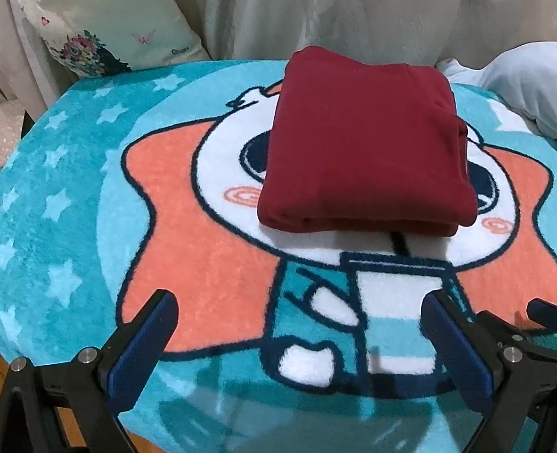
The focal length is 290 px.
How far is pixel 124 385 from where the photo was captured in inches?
2.67

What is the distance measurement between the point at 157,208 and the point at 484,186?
347 mm

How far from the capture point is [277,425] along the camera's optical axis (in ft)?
0.547

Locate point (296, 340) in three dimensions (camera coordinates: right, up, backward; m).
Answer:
(0.012, -0.083, -0.200)

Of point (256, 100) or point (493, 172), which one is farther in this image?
point (256, 100)

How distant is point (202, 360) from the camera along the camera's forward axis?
0.194m

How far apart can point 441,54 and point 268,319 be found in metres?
0.498

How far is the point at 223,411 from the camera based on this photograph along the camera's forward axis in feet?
0.570

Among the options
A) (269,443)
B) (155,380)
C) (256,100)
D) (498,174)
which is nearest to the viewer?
(269,443)

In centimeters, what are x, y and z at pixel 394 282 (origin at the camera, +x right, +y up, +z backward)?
(9.2, -4.6, -21.7)

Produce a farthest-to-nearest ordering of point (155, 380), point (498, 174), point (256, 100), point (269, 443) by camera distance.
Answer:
point (256, 100), point (498, 174), point (155, 380), point (269, 443)

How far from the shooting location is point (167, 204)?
27.5cm

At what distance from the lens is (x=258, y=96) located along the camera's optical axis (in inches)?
14.14

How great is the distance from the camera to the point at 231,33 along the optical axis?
436 mm

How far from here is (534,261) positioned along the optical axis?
205 mm

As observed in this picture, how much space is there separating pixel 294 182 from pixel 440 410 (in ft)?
0.668

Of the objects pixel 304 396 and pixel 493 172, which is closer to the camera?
pixel 304 396

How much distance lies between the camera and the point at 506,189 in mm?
251

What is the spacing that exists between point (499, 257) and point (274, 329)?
21.5 cm

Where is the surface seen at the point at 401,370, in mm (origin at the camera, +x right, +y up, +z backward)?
(87, -107, -179)

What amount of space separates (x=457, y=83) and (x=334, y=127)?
33.2 cm

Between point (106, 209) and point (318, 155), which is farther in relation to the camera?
point (106, 209)

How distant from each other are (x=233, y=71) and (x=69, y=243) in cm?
33.8
